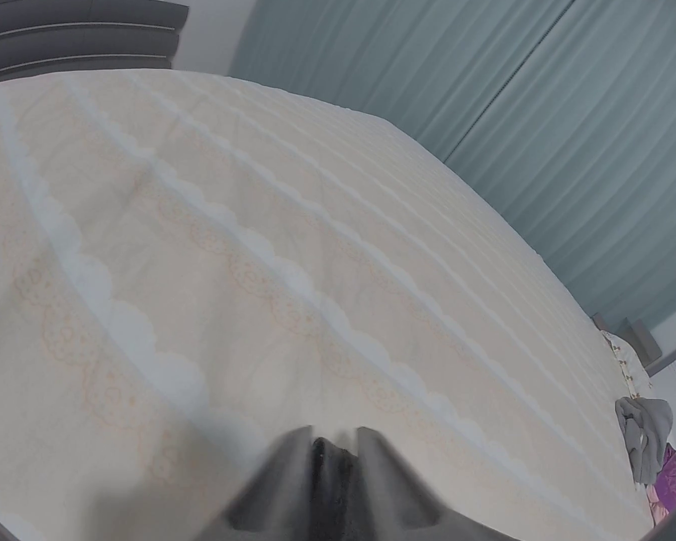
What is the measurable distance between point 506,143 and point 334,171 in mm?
1293

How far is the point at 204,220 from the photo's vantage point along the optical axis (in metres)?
0.137

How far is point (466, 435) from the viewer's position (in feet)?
0.415

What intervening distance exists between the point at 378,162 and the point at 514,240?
60.0 cm

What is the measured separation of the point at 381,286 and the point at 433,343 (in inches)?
2.09

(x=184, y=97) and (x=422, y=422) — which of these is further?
(x=184, y=97)

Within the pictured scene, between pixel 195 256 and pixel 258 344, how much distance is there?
0.054m

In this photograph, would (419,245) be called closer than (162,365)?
No

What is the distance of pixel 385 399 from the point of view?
0.119m

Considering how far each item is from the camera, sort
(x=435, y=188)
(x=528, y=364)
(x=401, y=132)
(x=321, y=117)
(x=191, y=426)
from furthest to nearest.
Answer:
(x=401, y=132)
(x=435, y=188)
(x=321, y=117)
(x=528, y=364)
(x=191, y=426)

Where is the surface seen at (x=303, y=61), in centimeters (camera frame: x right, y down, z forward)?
(-20.6, -131.4, 139.8)

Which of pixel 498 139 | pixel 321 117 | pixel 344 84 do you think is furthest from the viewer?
pixel 344 84

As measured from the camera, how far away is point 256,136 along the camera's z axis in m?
0.256

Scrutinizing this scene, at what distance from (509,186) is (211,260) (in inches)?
58.23

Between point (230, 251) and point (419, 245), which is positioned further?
point (419, 245)

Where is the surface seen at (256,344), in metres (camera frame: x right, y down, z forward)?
(-0.035, 0.031, 0.104)

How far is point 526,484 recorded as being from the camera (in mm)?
119

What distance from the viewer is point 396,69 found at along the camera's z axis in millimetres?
1202

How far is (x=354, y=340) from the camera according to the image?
5.29 inches

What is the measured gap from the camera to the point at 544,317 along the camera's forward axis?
0.375 metres

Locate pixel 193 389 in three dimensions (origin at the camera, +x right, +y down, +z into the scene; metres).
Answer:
(-0.052, 0.041, 0.079)

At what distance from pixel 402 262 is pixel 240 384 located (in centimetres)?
16.4

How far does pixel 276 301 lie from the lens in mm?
125
